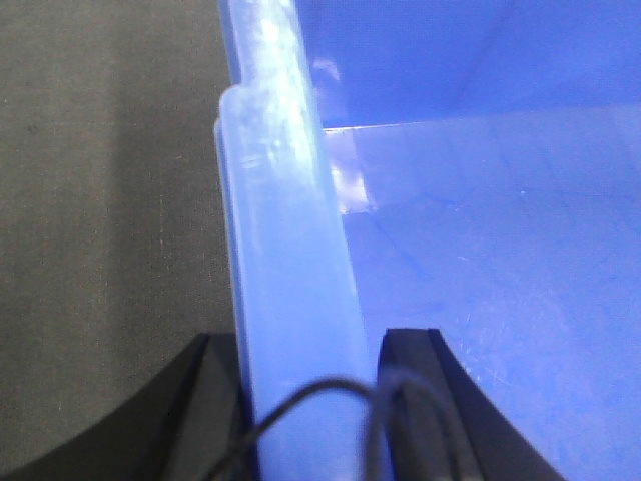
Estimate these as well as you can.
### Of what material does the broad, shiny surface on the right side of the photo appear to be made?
It appears to be made of smooth plastic.

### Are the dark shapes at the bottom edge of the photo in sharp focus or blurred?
They are blurred.

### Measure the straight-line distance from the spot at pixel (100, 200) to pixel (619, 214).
42.1 cm

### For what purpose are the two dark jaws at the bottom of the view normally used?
Gripping and holding objects

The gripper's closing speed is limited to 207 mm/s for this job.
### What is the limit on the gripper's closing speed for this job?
The closing speed is limited to 207 mm/s.

